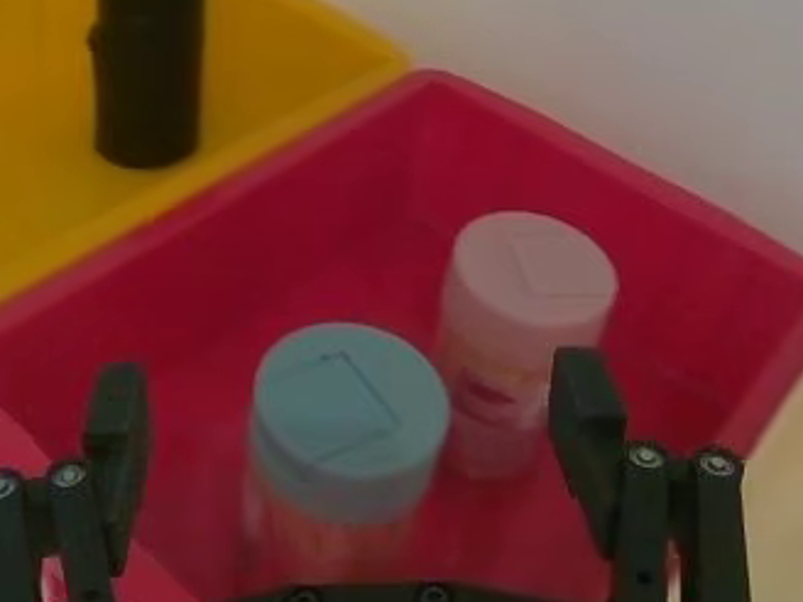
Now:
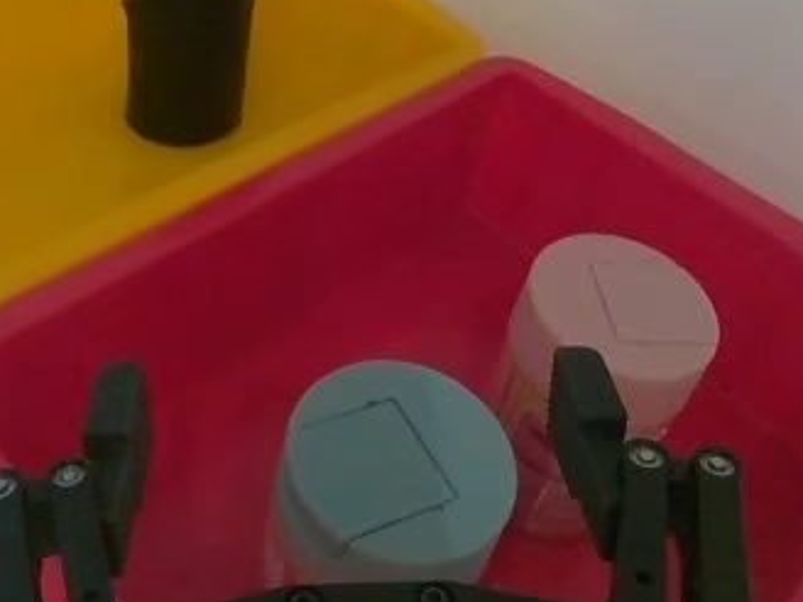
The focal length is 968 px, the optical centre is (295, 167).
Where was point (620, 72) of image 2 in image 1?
[533, 76]
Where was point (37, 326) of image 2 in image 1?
[37, 319]
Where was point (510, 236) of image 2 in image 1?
[445, 227]
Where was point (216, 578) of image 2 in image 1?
[204, 532]
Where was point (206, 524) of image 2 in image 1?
[192, 488]
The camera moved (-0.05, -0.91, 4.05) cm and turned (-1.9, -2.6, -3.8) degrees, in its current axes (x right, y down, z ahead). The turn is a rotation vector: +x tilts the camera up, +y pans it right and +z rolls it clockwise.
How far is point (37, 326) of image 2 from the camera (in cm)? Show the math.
Match in image 1: (37, 319)
Lens distortion: small
Without the rotation = (37, 319) rotated by (1.9, 2.6, 3.8) degrees = (76, 269)
Disparity in y = 269 - 326 = -57 px
Pixels from centre = 269 - 167 = 102 px
Depth = (focal length * move down - pixels from centre * move ahead) / disparity = (968 * (-0.91) - 102 * 4.05) / (-57) = (-880.88 - 413.1) / (-57) = -1293.98 / (-57) = 22.7 cm
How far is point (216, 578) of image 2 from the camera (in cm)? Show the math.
Match in image 1: (204, 532)
Lens distortion: small
Without the rotation = (204, 532) rotated by (1.9, 2.6, 3.8) degrees = (226, 489)
Disparity in y = 489 - 578 = -89 px
Pixels from centre = 489 - 167 = 322 px
Depth = (focal length * move down - pixels from centre * move ahead) / disparity = (968 * (-0.91) - 322 * 4.05) / (-89) = (-880.88 - 1304.1) / (-89) = -2184.98 / (-89) = 24.6 cm
